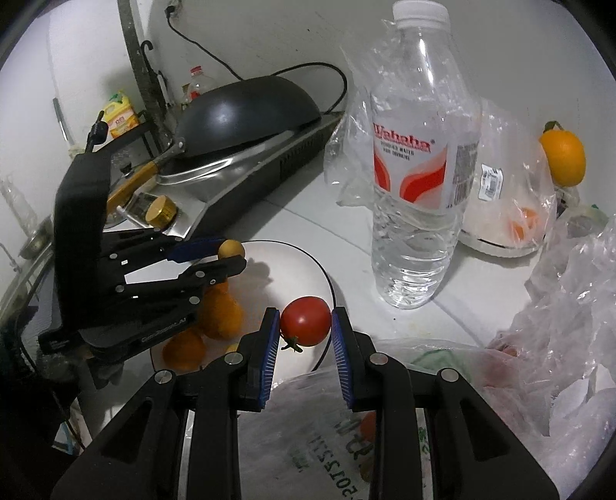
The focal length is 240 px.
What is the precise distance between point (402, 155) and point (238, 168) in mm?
224

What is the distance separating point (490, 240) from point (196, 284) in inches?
10.26

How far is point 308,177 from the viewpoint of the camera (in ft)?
1.308

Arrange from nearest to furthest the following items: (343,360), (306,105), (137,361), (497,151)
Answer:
(343,360), (497,151), (137,361), (306,105)

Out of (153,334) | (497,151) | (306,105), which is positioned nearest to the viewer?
(153,334)

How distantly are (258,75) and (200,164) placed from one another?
0.385 metres

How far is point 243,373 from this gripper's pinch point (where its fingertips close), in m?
0.060

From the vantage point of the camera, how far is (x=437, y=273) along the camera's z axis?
16.3cm

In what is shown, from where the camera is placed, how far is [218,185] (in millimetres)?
261

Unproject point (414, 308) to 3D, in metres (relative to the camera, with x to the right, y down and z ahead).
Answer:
(0.098, 0.051, 0.192)

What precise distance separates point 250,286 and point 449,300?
7.72 inches

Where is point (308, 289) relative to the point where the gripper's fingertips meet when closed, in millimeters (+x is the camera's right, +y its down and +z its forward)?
(2, -4, 76)

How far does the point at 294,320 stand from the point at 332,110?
1.638ft

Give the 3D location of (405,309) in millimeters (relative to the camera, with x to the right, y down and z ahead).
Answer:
(90, 52, 194)

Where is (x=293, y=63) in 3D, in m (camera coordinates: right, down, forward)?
(-0.026, -0.440, 0.426)

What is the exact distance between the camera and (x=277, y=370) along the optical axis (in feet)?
0.552

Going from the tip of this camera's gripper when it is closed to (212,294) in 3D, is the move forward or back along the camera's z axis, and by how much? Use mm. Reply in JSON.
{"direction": "forward", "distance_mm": 50}

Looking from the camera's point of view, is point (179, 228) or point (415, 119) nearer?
point (415, 119)

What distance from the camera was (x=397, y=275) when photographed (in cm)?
17.4

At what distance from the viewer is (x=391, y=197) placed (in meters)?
0.136

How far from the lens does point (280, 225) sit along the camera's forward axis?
31.5 cm

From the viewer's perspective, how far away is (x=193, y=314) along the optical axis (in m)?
0.133

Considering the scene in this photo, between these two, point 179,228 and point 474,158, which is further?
point 179,228

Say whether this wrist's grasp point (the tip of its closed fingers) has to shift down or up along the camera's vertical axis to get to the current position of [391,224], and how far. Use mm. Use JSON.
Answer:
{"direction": "up", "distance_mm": 54}

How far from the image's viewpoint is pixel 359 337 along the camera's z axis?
0.309ft

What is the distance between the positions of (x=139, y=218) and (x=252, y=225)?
0.181 metres
